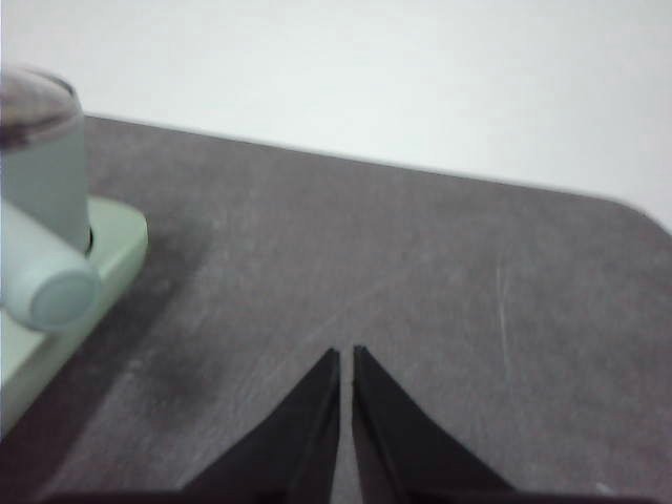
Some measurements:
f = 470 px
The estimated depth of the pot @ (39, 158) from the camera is 22.9 cm.
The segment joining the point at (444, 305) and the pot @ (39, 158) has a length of 30.5 cm.
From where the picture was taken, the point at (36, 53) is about 68.1 cm away.
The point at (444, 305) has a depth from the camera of 40.4 cm.
